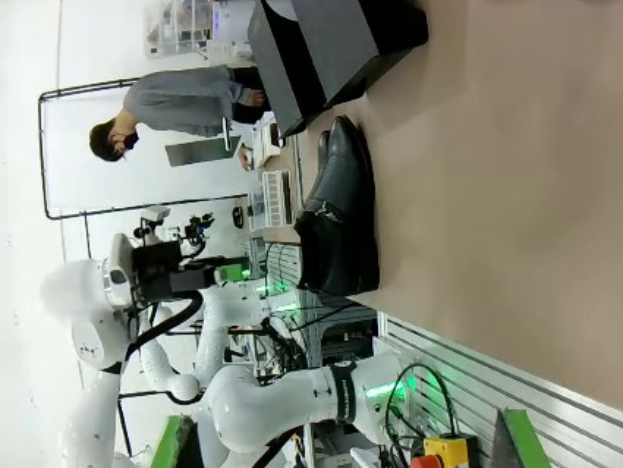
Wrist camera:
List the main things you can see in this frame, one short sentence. A pair of shoes, a dark box, a tabletop, robot arms and a person standing in the background.
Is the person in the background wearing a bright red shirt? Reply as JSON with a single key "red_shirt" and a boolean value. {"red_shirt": false}
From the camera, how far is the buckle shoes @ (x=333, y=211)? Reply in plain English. Estimated at 76.0 cm.
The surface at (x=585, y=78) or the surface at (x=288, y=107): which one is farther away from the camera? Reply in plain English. It would be the surface at (x=288, y=107).
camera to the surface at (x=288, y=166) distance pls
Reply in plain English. It's 223.2 cm away.
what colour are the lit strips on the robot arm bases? bright green
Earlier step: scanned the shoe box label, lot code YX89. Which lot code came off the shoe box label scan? The lot code from the scan was YX89.
